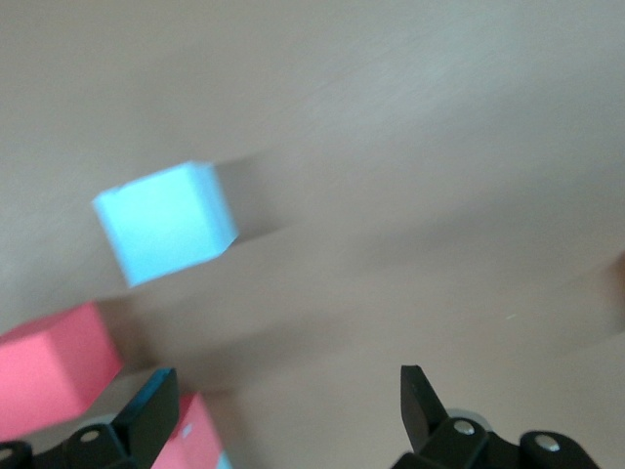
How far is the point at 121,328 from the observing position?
298 mm

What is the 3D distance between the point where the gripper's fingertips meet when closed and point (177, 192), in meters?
0.131

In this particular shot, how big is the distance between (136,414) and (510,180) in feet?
0.971

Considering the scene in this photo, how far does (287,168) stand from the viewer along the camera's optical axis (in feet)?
0.942

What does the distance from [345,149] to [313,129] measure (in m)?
0.028

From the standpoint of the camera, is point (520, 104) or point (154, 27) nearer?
point (154, 27)

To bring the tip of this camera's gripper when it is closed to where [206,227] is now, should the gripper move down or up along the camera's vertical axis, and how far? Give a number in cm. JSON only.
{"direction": "up", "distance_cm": 6.5}

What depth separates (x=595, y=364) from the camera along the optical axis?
0.331m

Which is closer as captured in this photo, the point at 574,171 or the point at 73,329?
the point at 73,329

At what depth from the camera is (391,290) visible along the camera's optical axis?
1.012 ft

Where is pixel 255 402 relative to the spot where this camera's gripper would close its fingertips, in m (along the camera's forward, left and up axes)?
(0.155, 0.039, -0.081)

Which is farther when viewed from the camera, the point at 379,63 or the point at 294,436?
the point at 294,436

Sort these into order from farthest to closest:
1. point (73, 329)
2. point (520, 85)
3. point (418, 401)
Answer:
point (520, 85), point (73, 329), point (418, 401)

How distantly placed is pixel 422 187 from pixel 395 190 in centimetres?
2.1

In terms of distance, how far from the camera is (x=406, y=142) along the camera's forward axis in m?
0.289

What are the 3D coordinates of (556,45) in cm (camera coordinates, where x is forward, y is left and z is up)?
(28.3, -18.2, 14.4)

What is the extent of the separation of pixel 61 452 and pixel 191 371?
8.64 inches

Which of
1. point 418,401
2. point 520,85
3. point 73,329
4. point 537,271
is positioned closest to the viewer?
point 418,401

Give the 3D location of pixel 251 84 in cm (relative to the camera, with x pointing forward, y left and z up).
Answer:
(27.5, 4.6, 11.1)

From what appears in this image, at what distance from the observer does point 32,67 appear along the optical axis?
0.871ft

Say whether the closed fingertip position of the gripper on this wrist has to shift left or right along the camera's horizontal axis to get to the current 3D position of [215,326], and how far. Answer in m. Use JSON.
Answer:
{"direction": "left", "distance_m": 0.069}

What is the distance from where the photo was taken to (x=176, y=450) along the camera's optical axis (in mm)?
256

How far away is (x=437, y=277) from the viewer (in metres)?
0.309

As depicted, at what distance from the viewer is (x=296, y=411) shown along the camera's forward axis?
0.322 m

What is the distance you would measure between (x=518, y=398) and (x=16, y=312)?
1.390 ft

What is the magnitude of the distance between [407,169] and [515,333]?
170 millimetres

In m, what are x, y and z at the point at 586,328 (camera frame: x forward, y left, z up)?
(0.325, -0.236, -0.080)
